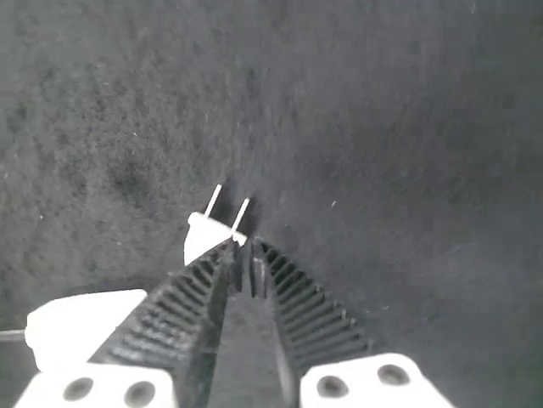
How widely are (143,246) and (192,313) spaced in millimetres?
78

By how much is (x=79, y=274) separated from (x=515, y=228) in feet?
0.58

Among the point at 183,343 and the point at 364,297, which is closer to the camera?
the point at 183,343

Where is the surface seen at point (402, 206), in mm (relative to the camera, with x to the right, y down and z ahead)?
(52, 3, 147)

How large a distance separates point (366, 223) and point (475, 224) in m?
0.04

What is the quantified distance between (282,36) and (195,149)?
0.179 ft

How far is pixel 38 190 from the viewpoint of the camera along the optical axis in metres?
0.17

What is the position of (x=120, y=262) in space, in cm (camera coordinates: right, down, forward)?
(-6.3, 2.7, 16.7)

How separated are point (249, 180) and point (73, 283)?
0.09 m

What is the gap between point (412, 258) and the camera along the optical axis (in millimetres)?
150

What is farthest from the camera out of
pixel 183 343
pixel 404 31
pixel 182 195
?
pixel 182 195

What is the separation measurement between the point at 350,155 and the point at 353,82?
0.089ft

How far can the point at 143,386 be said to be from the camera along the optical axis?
7.3cm

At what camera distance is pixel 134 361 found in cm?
8.0

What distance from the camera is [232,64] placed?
0.485ft

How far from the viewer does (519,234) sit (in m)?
0.14

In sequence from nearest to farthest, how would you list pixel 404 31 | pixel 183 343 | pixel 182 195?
pixel 183 343, pixel 404 31, pixel 182 195

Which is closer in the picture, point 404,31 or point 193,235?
point 404,31

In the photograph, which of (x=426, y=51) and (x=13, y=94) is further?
(x=13, y=94)

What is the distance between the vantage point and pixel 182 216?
0.524ft

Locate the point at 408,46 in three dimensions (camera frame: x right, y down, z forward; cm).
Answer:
(5.1, -5.4, 13.9)

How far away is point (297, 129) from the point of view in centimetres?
14.8

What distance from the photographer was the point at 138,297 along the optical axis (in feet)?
0.54
